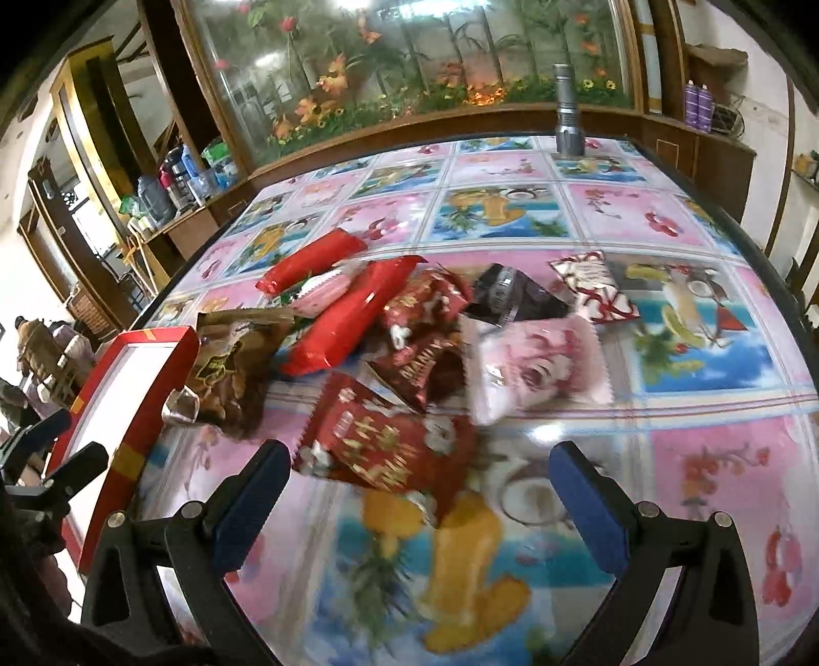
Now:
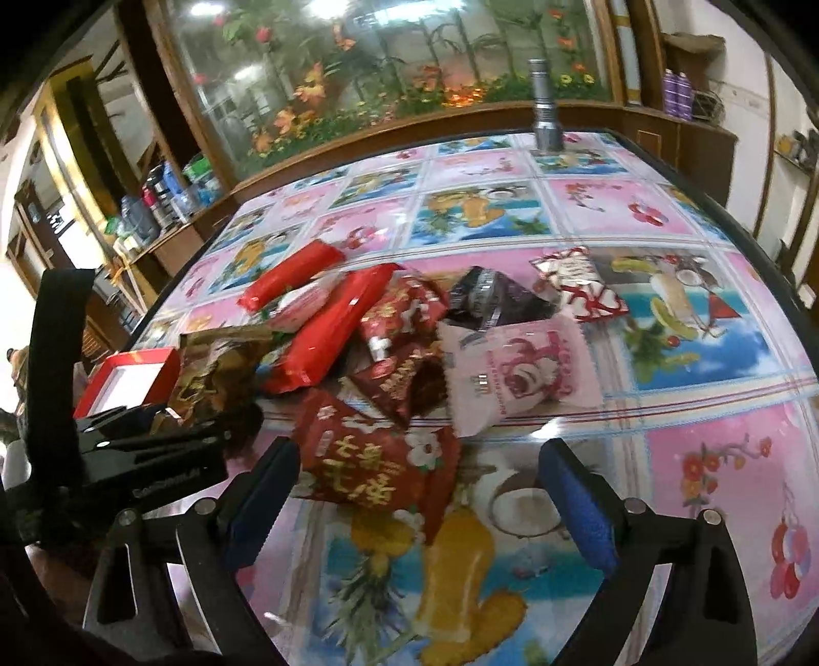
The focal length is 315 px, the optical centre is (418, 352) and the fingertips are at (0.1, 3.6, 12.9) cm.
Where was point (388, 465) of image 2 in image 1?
[405, 448]
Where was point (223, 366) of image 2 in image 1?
[245, 347]
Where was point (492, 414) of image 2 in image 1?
[507, 405]
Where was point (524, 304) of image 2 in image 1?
[542, 303]
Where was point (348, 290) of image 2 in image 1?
[370, 279]
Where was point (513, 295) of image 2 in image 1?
[531, 294]
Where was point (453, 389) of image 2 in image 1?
[471, 379]
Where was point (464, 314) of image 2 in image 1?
[484, 309]
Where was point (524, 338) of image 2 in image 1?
[541, 335]
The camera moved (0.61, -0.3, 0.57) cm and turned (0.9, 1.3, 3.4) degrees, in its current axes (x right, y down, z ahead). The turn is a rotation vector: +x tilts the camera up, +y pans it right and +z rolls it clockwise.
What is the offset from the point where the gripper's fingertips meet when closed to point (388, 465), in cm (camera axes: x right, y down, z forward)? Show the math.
Match in image 1: (405, 448)
Lens distortion: small
With the camera's turn undone = (405, 448) rotated by (-0.9, -1.3, -3.4) degrees = (404, 454)
Parallax in x = 404 - 388 = 16 px
Pixels from centre = 404 - 418 = -14 px
Depth = (focal length * move right - pixels from centre * move ahead) / parallax = (315 * 0.61 - (-14) * 0.57) / 16 = (192.15 - (-7.98)) / 16 = 200.13 / 16 = 12.5 cm
Right of the camera ≈ -1.2 cm
Down from the camera ≈ 4.7 cm
Offset = (right, down, depth) - fingertips = (-1.2, 4.7, 12.5) - (0.1, 3.6, 12.9) = (-1.3, 1.1, -0.4) cm
Between the fingers? yes
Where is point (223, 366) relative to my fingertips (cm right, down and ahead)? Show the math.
Match in image 1: (245, 347)
Lens distortion: too large to triangulate
Depth ≈ 16.6 cm
Right of the camera ≈ -11.8 cm
Down from the camera ≈ 0.8 cm
Offset = (right, down, depth) - fingertips = (-11.8, 0.8, 16.6) - (0.1, 3.6, 12.9) = (-11.9, -2.8, 3.7) cm
Between the fingers? no
